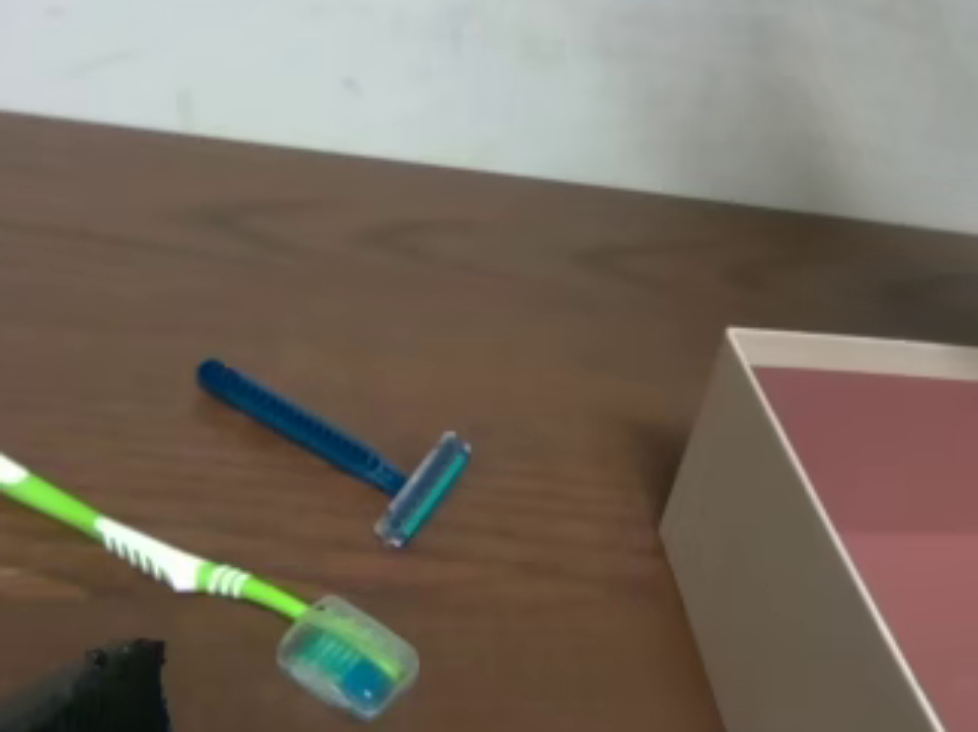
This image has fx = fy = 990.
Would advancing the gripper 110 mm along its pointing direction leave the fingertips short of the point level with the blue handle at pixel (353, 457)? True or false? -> true
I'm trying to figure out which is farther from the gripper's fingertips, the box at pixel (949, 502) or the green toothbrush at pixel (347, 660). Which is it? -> box
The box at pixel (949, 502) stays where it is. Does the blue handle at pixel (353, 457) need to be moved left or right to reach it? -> right
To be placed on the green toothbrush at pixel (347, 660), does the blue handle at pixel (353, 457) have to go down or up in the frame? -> down
